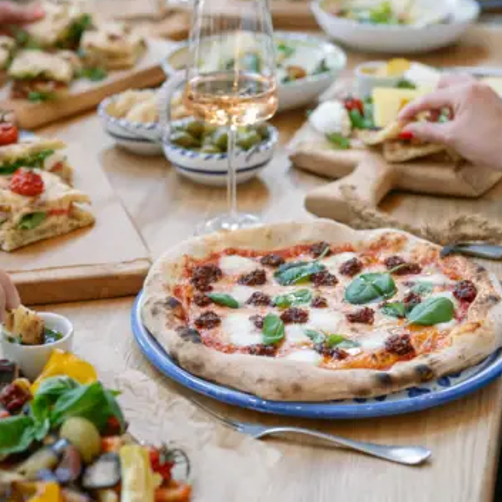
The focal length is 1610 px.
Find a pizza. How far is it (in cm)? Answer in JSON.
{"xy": [323, 312], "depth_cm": 130.5}
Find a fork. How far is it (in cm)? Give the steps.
Pixel: (342, 441)
Opposite edges: (188, 398), (427, 458)
Span in pixels = √((427 - 188)² + (458 - 398)²) = 246 px
Actual span ≈ 17.8 cm
Depth = focal length × actual span / span in pixels = 1610 × 17.8 / 246 = 116.5 cm
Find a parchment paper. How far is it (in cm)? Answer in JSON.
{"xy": [47, 252], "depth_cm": 145.2}
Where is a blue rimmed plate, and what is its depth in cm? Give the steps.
Pixel: (339, 407)
Opposite edges: (142, 353), (495, 378)
Span in pixels = √((495 - 142)² + (378 - 353)²) = 354 px
Actual span ≈ 26.5 cm
Depth = focal length × actual span / span in pixels = 1610 × 26.5 / 354 = 120.5 cm
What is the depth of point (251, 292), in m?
1.344
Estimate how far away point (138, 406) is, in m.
1.161
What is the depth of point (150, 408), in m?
1.156
